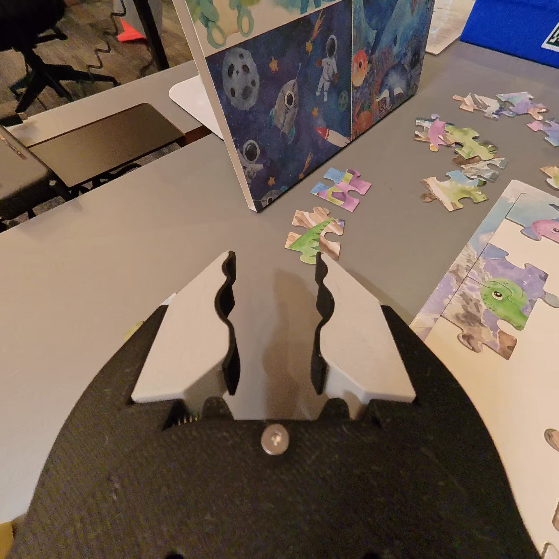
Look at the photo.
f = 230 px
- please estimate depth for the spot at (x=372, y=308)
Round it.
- Roughly 9 centimetres from the viewpoint.
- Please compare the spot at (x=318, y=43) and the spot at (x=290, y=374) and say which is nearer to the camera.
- Should be the spot at (x=290, y=374).
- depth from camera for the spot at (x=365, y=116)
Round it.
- Estimated at 27 centimetres.
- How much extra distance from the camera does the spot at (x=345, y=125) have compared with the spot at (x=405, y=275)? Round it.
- My estimate is 6 centimetres.
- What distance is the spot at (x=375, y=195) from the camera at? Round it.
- Around 23 centimetres.
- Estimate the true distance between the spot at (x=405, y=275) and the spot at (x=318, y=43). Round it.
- Somewhere around 20 centimetres.
